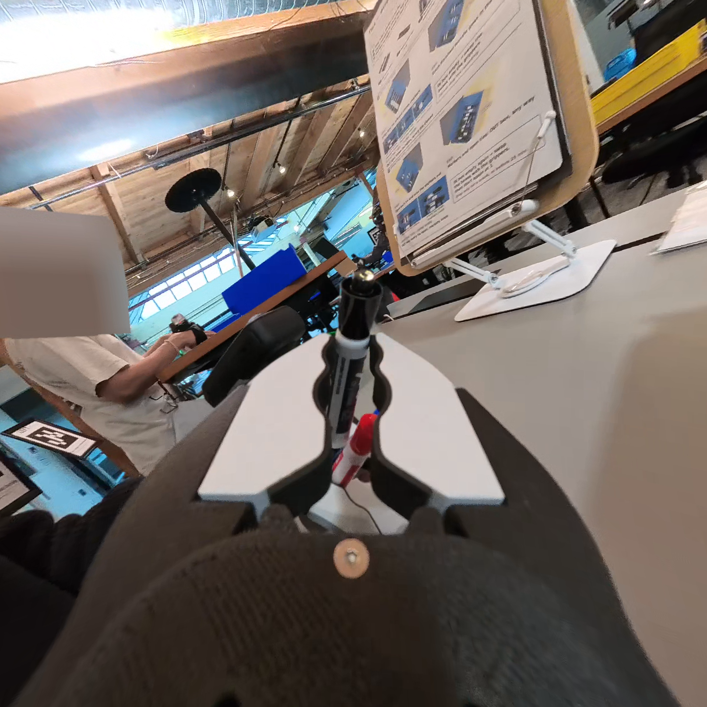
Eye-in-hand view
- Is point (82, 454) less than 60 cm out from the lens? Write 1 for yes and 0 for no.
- 0
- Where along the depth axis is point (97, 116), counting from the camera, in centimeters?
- It's about 200.5 cm away.
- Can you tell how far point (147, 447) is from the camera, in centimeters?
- I'd estimate 101.1 cm.
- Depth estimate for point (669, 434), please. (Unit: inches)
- About 7.5 in.
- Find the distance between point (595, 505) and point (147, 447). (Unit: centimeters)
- ~120.9 cm
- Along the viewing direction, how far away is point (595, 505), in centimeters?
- Estimated at 18.2 cm.
